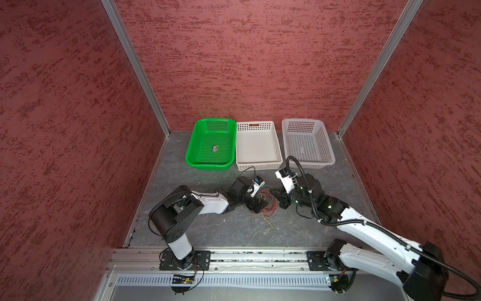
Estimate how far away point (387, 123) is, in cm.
87.5
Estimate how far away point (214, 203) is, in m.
0.592
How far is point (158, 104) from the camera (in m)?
1.111
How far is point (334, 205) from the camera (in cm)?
56.8
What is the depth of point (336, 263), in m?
0.656
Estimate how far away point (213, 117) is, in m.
1.191
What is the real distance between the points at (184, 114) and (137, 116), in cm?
28.8
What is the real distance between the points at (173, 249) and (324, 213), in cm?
49.0
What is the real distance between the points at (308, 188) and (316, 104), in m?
0.715
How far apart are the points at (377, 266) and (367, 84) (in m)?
0.874
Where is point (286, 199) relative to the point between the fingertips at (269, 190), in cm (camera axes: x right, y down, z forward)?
5.2, 1.3, -8.9
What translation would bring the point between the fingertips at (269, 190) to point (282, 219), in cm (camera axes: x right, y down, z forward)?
7.6, 16.3, 10.2
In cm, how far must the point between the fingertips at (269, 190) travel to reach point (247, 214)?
20.8
